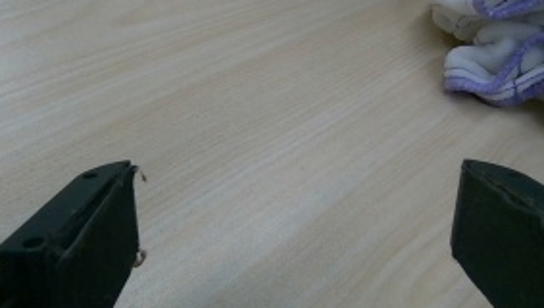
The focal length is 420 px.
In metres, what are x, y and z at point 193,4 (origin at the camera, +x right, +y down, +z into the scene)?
(-0.042, -0.079, 0.220)

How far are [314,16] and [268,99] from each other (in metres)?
0.074

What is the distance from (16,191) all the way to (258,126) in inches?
3.64

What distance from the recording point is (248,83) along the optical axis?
19.1cm

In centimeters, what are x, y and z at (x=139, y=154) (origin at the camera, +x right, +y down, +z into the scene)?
(-5.0, 0.0, 15.7)

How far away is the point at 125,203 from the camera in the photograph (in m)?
0.088

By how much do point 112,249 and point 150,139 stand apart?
0.086 m

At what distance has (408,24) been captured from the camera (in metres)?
0.246

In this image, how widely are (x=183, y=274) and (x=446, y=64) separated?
0.535ft

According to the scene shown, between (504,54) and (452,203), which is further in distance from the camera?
(504,54)

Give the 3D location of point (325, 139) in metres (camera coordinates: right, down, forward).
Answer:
(0.023, -0.006, 0.179)

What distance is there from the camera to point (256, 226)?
14.8 centimetres

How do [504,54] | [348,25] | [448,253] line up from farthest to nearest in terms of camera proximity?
[348,25], [504,54], [448,253]

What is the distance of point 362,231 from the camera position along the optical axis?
0.155m

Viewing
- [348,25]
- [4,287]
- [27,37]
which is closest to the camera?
[4,287]

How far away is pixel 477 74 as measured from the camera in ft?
0.683

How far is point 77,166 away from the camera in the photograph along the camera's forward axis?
0.488 ft

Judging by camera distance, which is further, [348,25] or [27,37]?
[348,25]

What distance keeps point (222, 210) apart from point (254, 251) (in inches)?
0.74

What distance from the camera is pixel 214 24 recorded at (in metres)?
0.213

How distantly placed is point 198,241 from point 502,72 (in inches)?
6.57

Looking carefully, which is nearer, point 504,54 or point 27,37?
point 27,37

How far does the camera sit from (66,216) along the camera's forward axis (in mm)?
68
